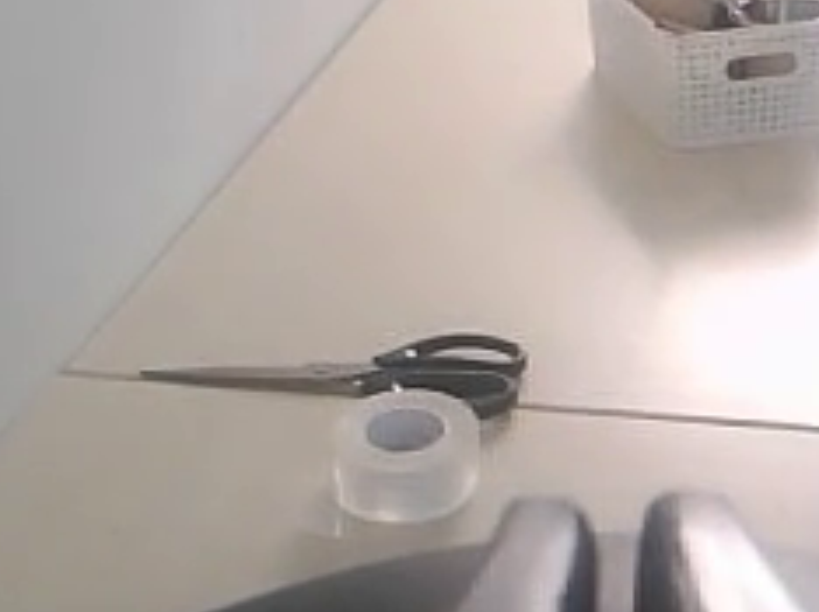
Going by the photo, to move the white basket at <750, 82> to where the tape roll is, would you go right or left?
left

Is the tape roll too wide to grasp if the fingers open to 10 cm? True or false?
false

